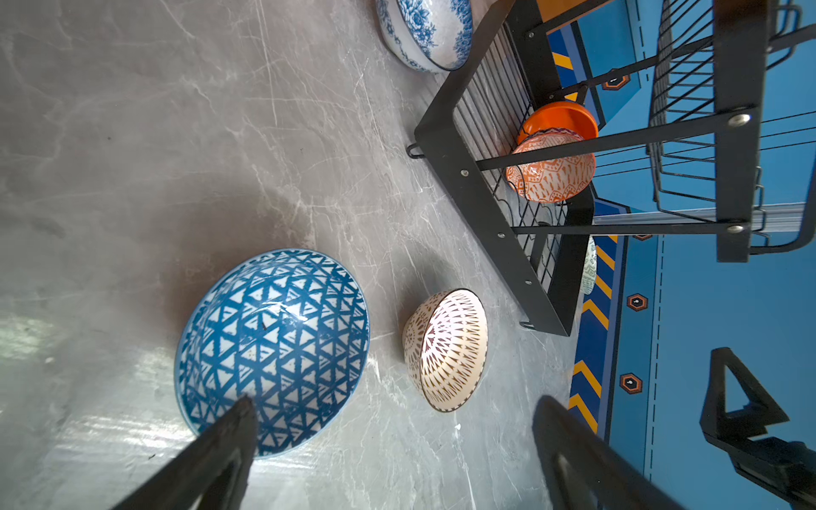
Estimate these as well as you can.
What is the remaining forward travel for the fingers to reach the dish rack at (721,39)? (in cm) 11.7 cm
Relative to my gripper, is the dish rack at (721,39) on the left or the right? right
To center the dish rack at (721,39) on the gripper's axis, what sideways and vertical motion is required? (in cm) 17.2 cm to the right, 11.3 cm up
